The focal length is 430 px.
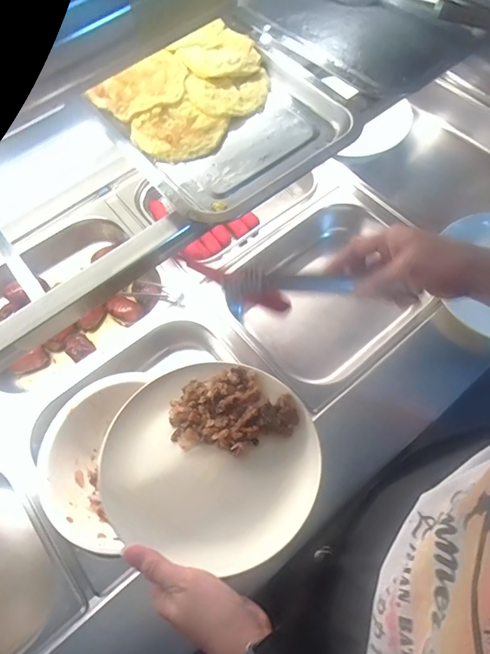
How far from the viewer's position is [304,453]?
0.46 m

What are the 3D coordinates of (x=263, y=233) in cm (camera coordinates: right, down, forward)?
(3.5, -17.4, 79.5)

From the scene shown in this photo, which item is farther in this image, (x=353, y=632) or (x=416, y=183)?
(x=416, y=183)

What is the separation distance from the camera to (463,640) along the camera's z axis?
0.20m

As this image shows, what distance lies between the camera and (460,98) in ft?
2.64

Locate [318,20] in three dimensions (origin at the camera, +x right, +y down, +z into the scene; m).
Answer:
(0.089, -0.373, 0.520)

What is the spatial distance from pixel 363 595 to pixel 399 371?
0.34 m

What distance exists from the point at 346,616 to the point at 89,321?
56.1 centimetres

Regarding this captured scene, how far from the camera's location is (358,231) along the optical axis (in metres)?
0.76

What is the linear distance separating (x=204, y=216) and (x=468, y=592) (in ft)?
1.04

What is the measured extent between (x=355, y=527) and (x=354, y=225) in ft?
1.70

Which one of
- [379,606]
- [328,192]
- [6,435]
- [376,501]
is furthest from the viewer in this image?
[328,192]

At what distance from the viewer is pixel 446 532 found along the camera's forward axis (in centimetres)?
25.9

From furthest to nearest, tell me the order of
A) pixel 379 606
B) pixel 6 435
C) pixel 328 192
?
pixel 328 192
pixel 6 435
pixel 379 606

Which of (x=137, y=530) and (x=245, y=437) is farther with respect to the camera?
(x=245, y=437)

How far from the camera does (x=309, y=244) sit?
0.75m

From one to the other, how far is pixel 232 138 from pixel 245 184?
0.06 m

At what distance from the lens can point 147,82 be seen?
44.7cm

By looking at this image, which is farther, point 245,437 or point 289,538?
point 245,437

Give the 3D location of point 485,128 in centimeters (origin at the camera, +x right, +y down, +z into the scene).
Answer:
(46.2, -38.1, 82.1)

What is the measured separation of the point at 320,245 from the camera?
75.6 centimetres

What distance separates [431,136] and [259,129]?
61.3cm

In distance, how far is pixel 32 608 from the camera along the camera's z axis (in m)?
0.56
